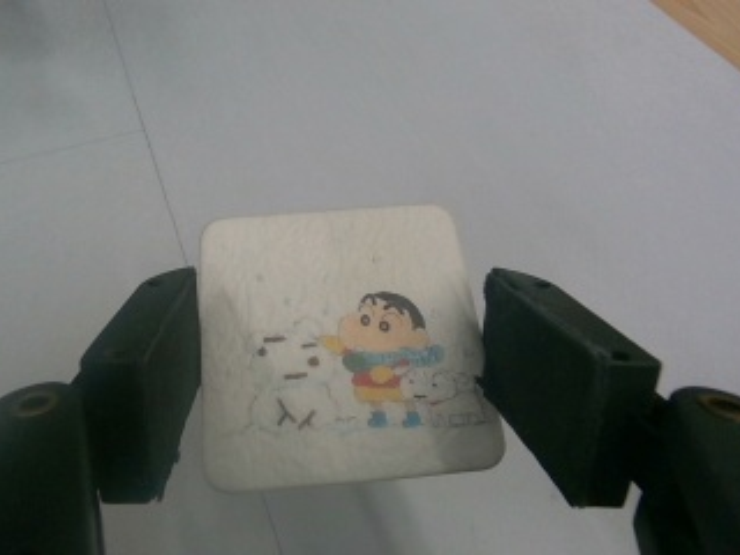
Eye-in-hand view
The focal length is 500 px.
To grasp the cartoon card, the gripper must open about 48 mm.
The depth of the cartoon card is 82 mm.
